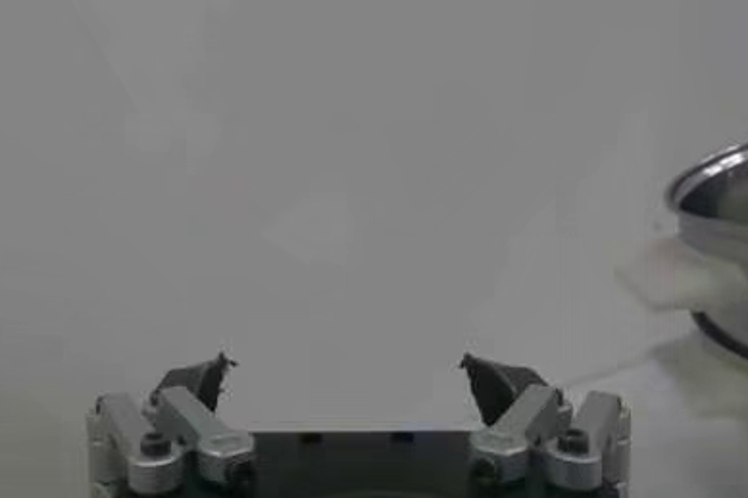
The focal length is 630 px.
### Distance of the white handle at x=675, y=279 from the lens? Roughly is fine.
34 cm

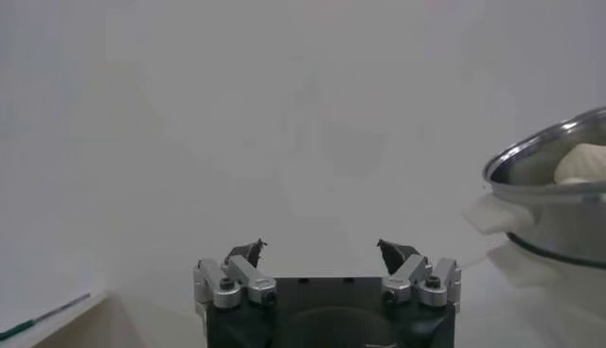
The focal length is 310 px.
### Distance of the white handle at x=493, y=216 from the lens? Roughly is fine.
32 cm

